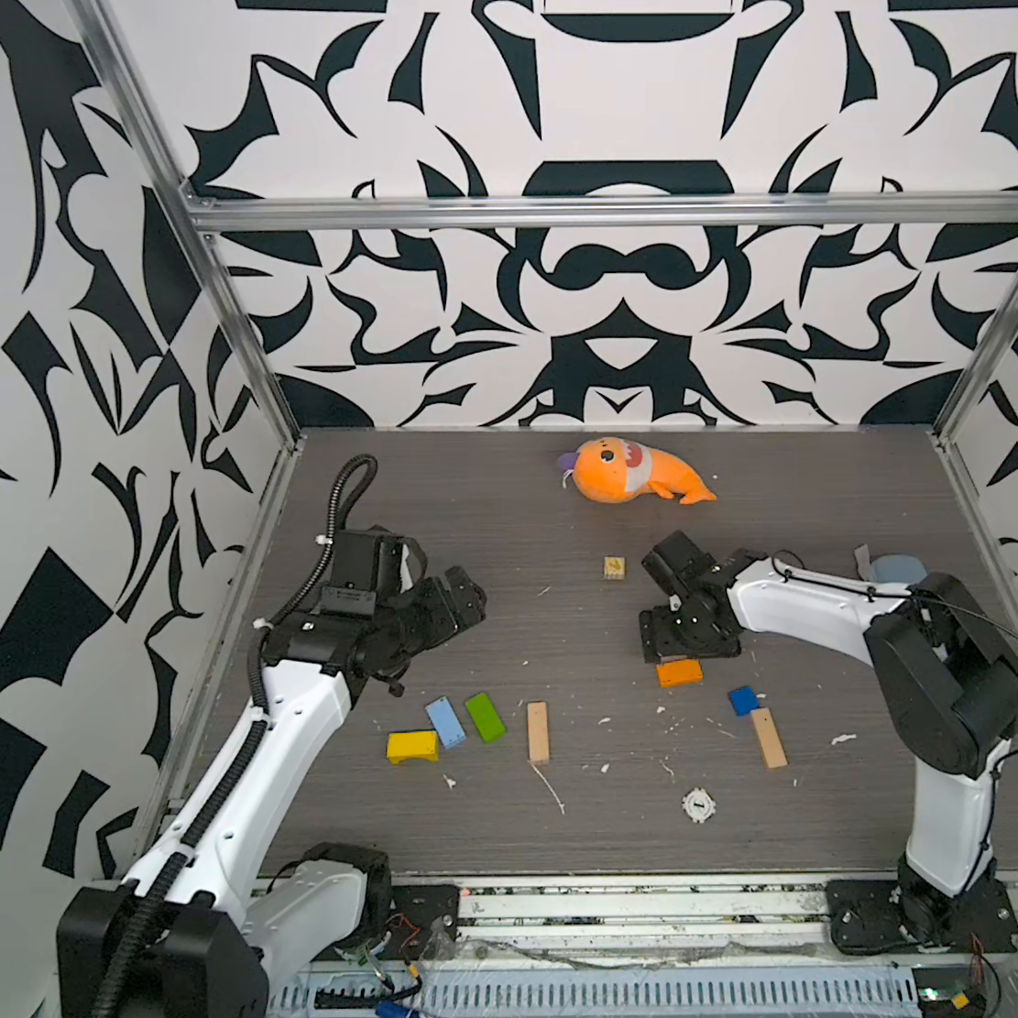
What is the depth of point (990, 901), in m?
0.759
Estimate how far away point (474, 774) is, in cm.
86.0
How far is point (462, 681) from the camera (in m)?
0.953
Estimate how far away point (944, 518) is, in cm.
113.4
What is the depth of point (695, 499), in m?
1.112
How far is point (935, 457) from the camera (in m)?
1.234
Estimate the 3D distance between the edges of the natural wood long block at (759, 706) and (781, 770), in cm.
7.8
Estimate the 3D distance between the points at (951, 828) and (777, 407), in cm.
79.3
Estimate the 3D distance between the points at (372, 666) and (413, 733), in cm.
31.9
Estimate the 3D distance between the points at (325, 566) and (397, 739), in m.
0.338
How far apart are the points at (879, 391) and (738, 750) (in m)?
0.696
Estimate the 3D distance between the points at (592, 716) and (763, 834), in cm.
24.6
